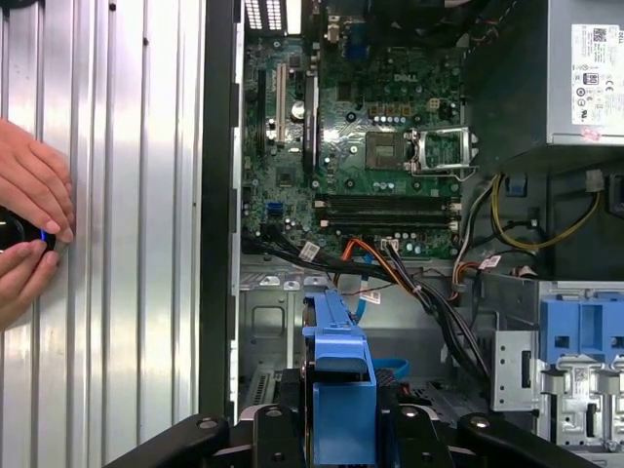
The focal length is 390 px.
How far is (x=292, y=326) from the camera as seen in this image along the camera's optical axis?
1.451ft

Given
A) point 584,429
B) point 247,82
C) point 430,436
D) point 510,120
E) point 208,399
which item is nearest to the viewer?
point 430,436

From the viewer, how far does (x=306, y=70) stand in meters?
0.429

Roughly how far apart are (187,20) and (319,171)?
236mm

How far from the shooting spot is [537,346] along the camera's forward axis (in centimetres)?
28.9

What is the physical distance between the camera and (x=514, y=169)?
39.7 centimetres

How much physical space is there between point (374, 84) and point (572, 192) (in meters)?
0.242

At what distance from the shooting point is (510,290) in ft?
1.081

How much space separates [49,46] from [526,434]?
56.4 cm

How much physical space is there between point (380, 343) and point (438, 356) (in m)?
0.069

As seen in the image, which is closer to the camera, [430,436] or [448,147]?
[430,436]

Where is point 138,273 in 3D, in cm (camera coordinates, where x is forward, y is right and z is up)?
(44.3, -19.6, -4.0)

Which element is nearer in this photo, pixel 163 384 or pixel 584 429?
pixel 584 429

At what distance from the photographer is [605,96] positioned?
0.295m

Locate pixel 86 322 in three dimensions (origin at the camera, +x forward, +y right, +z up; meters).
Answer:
(0.440, -0.256, -0.096)

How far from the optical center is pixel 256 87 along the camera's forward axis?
1.398 feet

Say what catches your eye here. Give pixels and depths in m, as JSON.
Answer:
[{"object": "disk", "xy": [339, 386], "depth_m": 0.122}]

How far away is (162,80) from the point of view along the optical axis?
0.446 meters
